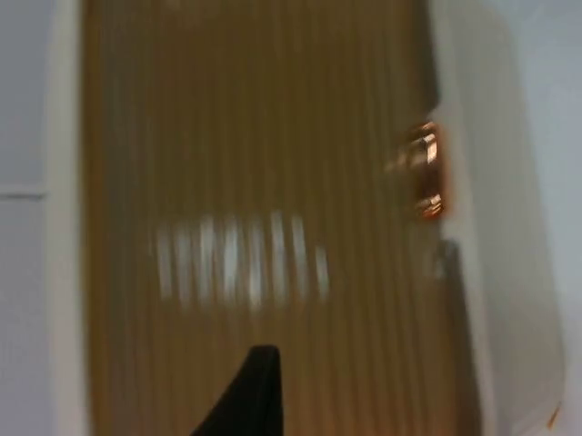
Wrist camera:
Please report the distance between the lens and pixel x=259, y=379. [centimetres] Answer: 10.0 centimetres
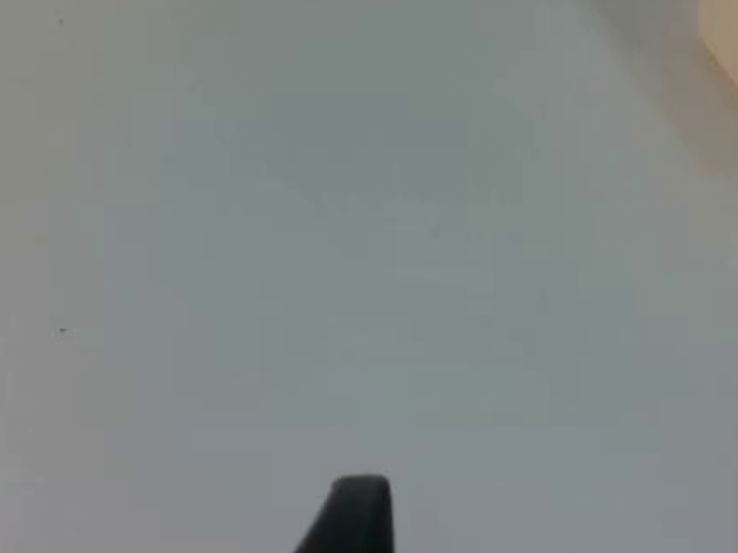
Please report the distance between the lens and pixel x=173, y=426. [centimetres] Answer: 44.5 centimetres
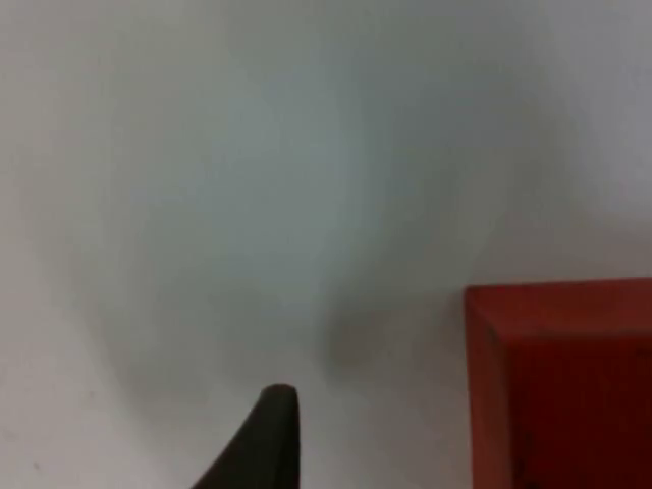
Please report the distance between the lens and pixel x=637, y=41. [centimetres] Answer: 12.7 centimetres
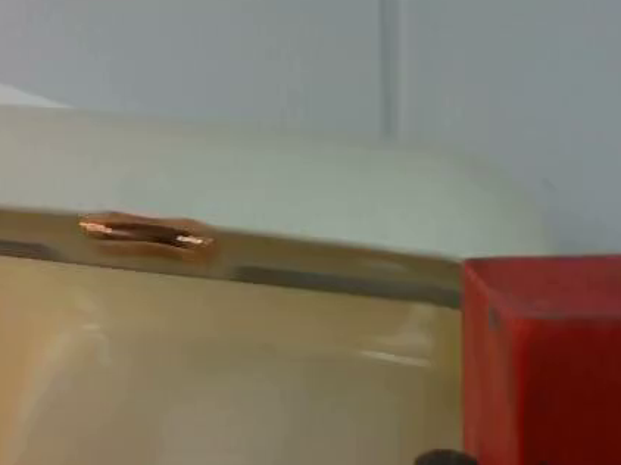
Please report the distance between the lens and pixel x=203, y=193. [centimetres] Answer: 55.4 centimetres
